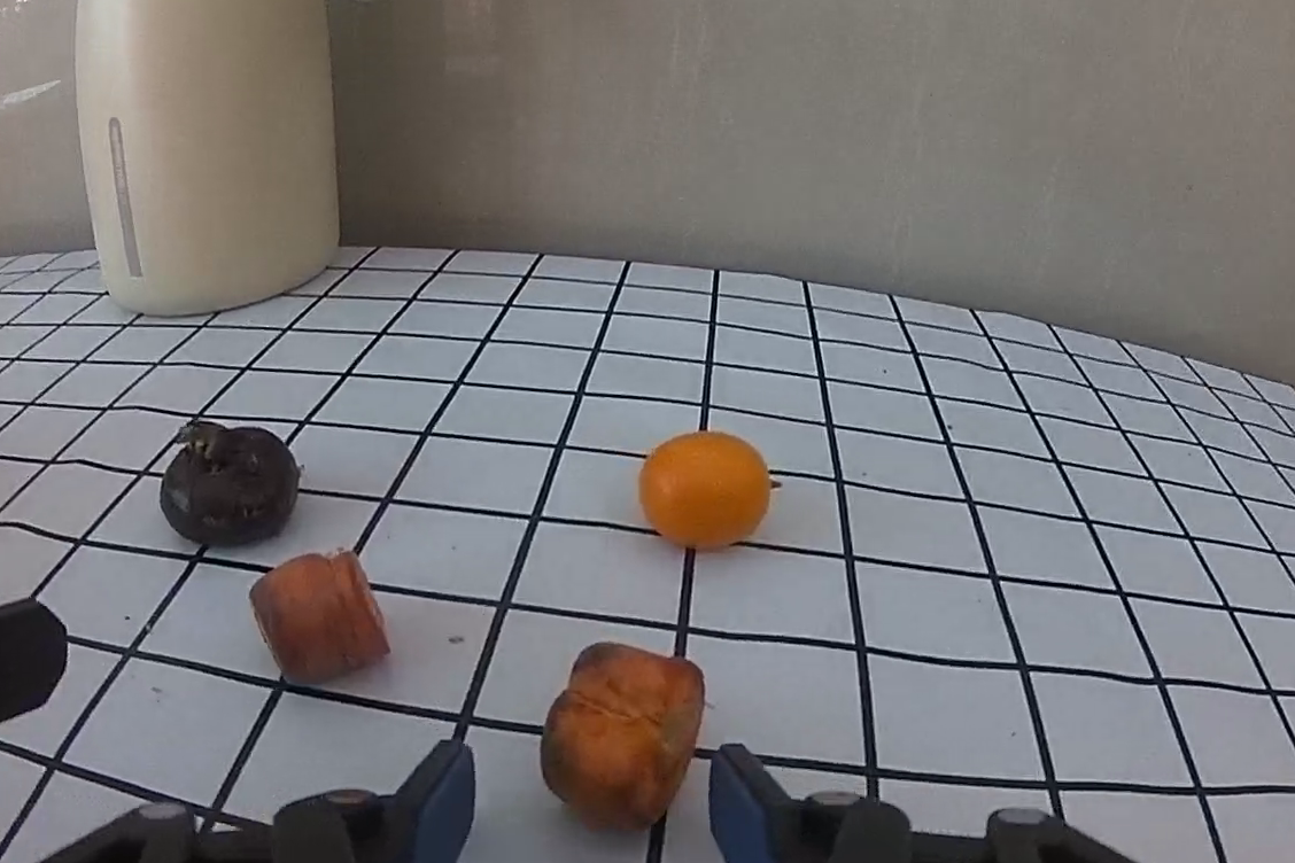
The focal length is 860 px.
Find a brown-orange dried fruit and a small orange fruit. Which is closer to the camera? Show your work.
Brown-orange dried fruit: pixel (619, 735), depth ≈ 15.7 cm
Small orange fruit: pixel (708, 487), depth ≈ 22.8 cm
Depths: 15.7 < 22.8
Closer to the camera: brown-orange dried fruit
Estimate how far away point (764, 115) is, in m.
0.40
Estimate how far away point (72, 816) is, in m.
0.16
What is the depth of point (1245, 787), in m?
0.17
